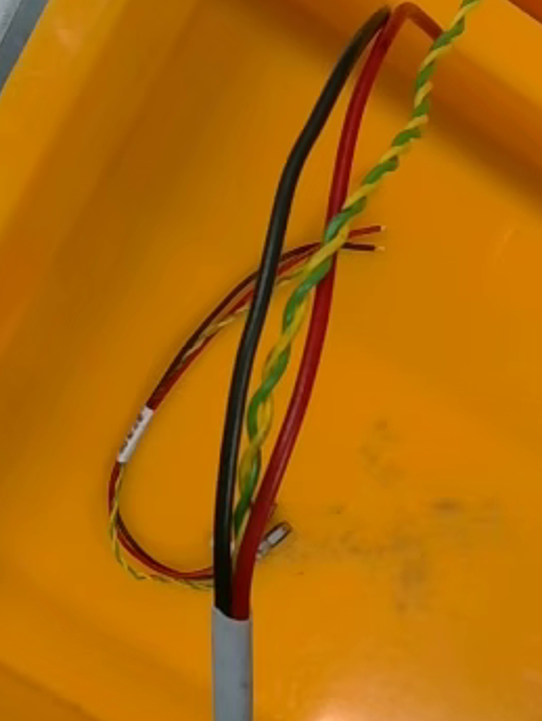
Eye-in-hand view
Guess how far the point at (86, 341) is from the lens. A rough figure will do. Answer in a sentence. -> Measured from the camera, the point at (86, 341) is 11 inches away.
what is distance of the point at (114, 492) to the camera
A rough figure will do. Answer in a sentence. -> The photo places the point at (114, 492) at a depth of 12 inches.
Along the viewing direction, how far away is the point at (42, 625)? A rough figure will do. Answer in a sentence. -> The point at (42, 625) is at a depth of 12 inches.
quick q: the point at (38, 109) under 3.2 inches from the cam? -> No
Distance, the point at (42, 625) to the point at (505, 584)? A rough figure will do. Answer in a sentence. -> The point at (505, 584) lies at a distance from the point at (42, 625) of about 7 inches.
